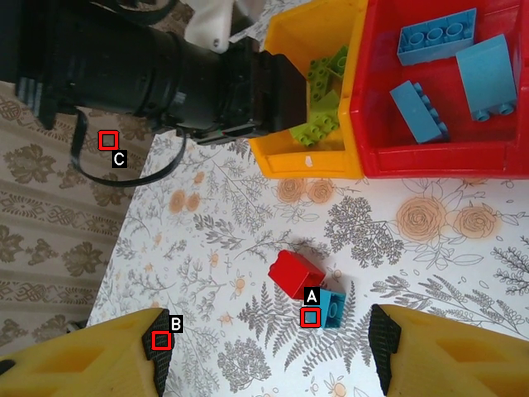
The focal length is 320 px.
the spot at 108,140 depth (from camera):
622 millimetres
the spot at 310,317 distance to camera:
285 millimetres
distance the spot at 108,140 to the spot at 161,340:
623 millimetres
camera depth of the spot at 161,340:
85 millimetres
